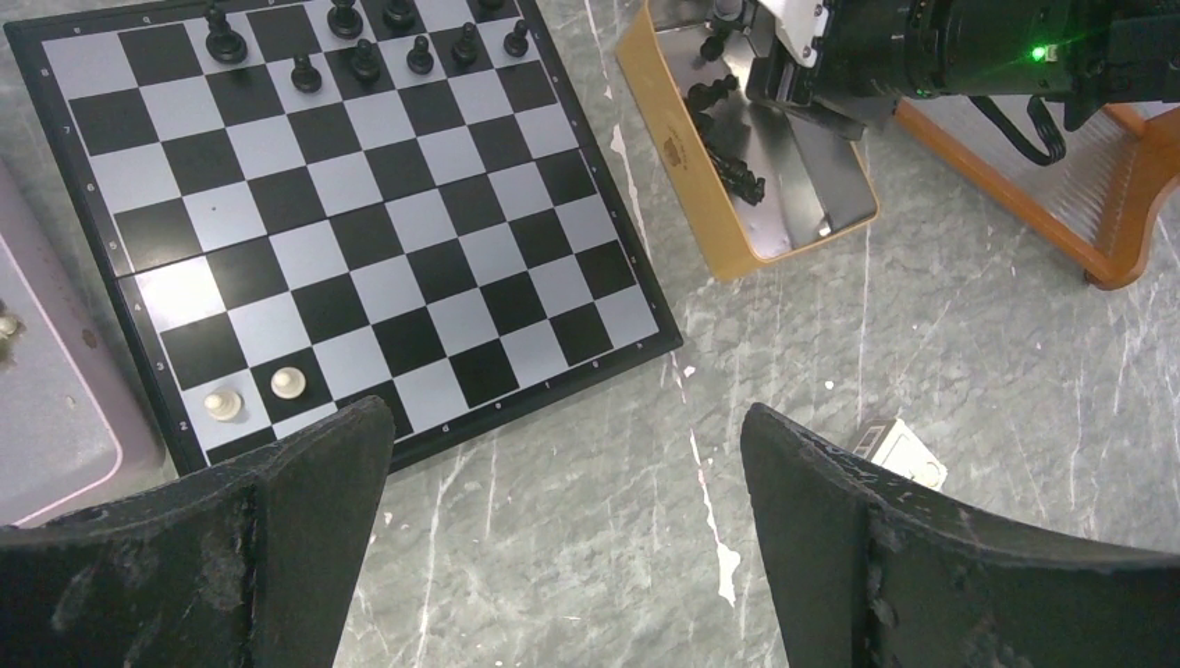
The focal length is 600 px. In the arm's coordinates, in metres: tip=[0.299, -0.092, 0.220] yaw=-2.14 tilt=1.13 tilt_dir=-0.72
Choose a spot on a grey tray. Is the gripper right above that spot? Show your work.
Grey tray: at (56, 391)
Going straight down, the gripper lands at: (467, 441)
Gap right in the image ≈ -0.199 m
Gap up in the image ≈ 0.019 m
Image right, in the arm's axes = (cos(yaw), sin(yaw)) = (cos(-2.14), sin(-2.14)) = (-0.539, -0.842)
Image up, in the arm's axes = (-sin(yaw), cos(yaw)) = (0.842, -0.539)
Move = gap right × image right + gap up × image up = -0.199 × (-0.539, -0.842) + 0.019 × (0.842, -0.539) = (0.123, 0.157) m
Target = tip + move = (0.299, -0.092) + (0.123, 0.157) = (0.422, 0.065) m
Distance to move = √(0.123² + 0.157²) = 0.199 m
Lined up (within 0.02 m)? 0.199 ≥ 0.02, so no
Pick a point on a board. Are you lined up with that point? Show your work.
Board: at (362, 224)
Going straight down, the gripper lands at: (467, 441)
Gap right in the image ≈ -0.065 m
Gap up in the image ≈ 0.118 m
Image right, in the arm's axes = (cos(yaw), sin(yaw)) = (cos(-2.14), sin(-2.14)) = (-0.539, -0.842)
Image up, in the arm's axes = (-sin(yaw), cos(yaw)) = (0.842, -0.539)
Move = gap right × image right + gap up × image up = -0.065 × (-0.539, -0.842) + 0.118 × (0.842, -0.539) = (0.134, -0.009) m
Target = tip + move = (0.299, -0.092) + (0.134, -0.009) = (0.433, -0.101) m
Distance to move = √(0.134² + (-0.009)²) = 0.134 m
Lined up (within 0.02 m)? 0.134 ≥ 0.02, so no
